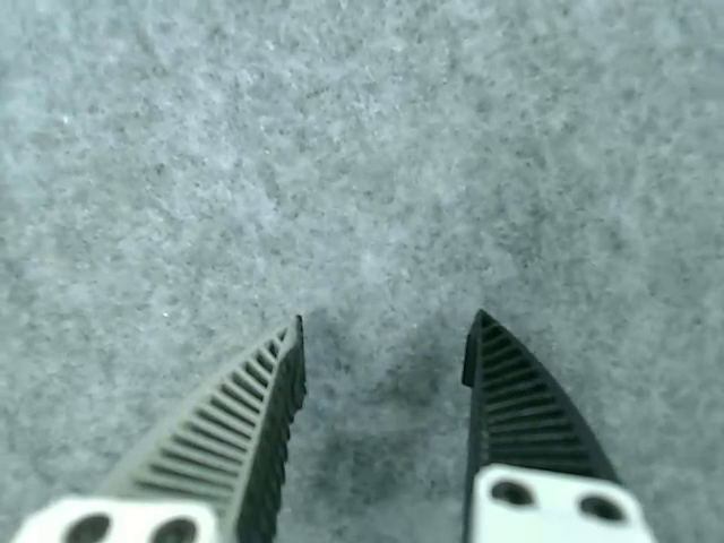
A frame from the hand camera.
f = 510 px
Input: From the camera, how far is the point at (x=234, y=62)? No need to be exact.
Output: Approx. 4in
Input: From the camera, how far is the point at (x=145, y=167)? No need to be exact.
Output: Approx. 4in
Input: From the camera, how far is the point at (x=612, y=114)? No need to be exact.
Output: Approx. 4in
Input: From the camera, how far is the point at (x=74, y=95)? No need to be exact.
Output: Approx. 4in
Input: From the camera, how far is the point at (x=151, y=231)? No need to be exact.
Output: Approx. 4in
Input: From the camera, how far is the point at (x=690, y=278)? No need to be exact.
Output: Approx. 4in
